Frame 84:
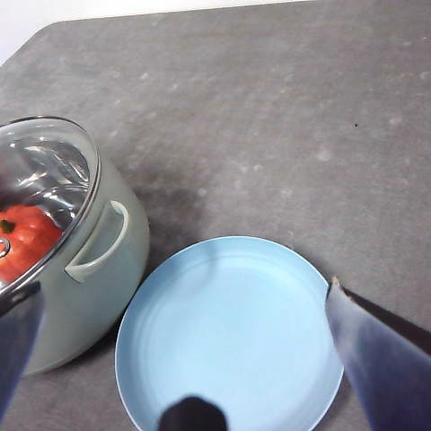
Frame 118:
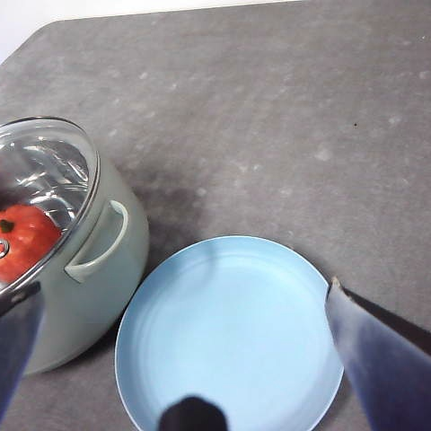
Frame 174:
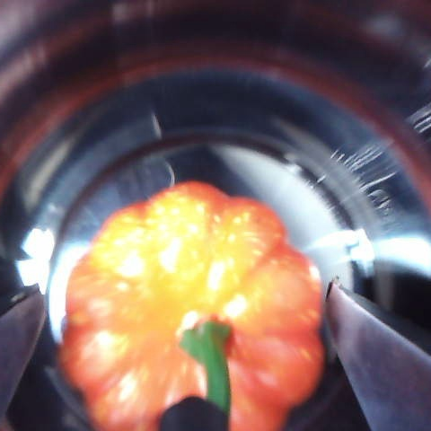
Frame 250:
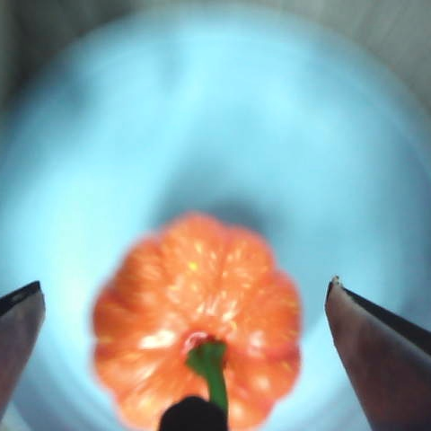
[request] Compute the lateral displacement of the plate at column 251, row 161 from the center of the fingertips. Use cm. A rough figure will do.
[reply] 3 cm to the right, roughly.
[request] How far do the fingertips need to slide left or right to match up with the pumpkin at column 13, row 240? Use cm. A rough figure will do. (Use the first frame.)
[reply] Roughly 16 cm to the left for the pumpkin at column 13, row 240.
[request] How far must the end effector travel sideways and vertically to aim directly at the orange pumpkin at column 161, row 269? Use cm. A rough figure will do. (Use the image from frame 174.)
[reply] 1 cm to the left and 2 cm up.
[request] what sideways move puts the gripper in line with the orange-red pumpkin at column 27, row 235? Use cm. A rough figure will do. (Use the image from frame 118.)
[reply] Looks like 15 cm to the left.
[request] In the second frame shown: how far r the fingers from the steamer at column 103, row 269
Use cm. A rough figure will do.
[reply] I estimate 22 cm.
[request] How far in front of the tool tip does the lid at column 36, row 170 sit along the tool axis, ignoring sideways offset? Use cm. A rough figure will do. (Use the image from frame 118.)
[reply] 34 cm more.
